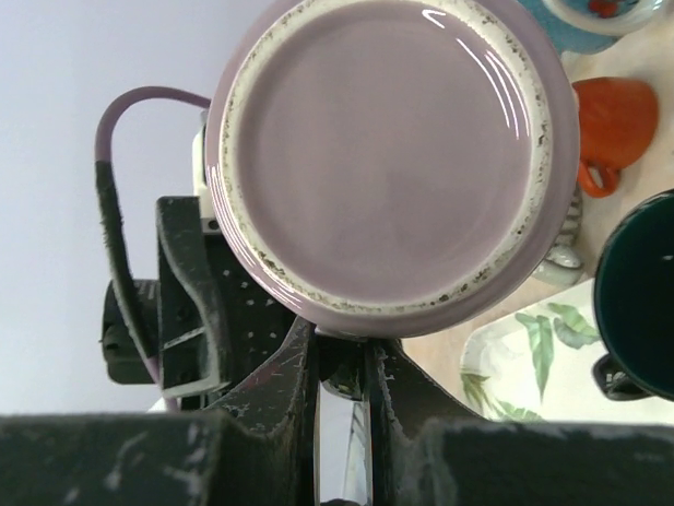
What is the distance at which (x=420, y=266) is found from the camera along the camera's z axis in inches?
3.88

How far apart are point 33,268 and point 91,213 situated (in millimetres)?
107

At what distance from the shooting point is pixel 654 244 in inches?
8.56

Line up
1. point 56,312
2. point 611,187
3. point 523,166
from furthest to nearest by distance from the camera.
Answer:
point 56,312 > point 611,187 > point 523,166

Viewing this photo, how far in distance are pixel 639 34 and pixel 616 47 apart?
0.063 ft

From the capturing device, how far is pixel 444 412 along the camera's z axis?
0.244ft

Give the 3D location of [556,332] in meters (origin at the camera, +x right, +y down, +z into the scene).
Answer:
(0.176, 0.064, 0.369)

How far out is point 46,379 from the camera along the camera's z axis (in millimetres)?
696

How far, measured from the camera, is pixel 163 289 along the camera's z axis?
23.3 cm

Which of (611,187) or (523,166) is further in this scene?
(611,187)

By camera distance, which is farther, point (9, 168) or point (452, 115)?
point (9, 168)

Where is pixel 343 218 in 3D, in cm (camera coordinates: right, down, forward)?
(0.2, -0.8, 10.2)

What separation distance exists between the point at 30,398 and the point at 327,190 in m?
0.769

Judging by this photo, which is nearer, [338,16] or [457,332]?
[338,16]

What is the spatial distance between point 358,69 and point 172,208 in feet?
0.551

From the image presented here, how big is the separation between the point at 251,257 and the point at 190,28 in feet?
2.198

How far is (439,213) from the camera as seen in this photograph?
98mm

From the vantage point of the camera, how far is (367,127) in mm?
101

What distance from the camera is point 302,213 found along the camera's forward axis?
104 mm

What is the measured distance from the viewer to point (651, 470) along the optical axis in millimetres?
31

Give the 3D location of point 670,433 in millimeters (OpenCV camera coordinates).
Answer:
(24, 13, 33)

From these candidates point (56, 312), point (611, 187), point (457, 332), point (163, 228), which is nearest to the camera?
point (163, 228)

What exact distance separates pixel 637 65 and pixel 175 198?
0.316 meters
